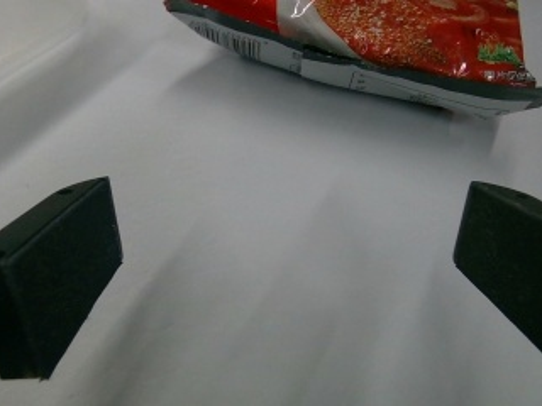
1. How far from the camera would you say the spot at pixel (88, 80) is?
Close to 163 mm.
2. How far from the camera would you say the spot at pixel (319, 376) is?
Close to 116 mm.
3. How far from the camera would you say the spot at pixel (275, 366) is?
Close to 116 mm.
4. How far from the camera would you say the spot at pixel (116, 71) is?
Close to 168 mm.
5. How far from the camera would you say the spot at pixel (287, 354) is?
Close to 118 mm.
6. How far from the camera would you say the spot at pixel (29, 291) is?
Close to 61 mm.
